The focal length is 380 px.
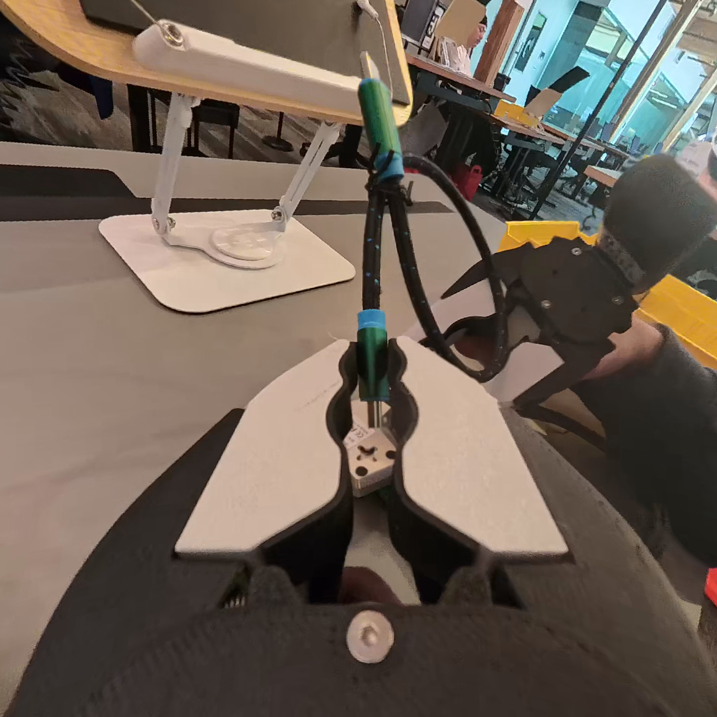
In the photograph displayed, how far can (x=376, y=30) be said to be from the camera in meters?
0.374

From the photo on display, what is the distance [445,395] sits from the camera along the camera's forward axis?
9.7cm

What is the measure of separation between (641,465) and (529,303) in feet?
0.658

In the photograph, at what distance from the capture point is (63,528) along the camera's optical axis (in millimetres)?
187

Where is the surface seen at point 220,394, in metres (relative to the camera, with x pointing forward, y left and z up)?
(0.272, 0.096, -0.026)

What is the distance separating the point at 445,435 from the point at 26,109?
3.124 metres

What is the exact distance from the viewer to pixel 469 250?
2.093 ft

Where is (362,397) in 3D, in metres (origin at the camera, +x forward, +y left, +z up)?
(0.134, -0.002, -0.014)

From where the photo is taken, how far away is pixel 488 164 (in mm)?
3523

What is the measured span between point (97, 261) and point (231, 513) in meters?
0.359

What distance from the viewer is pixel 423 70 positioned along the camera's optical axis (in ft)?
7.102

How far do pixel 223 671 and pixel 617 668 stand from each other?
48 millimetres

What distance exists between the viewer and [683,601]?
250mm

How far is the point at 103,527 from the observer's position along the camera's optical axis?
191mm

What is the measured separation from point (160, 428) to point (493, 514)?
0.751 feet

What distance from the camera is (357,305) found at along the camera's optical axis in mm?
413

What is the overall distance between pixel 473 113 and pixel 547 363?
3460mm

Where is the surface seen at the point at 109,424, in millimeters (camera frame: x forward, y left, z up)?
(233, 148, -40)
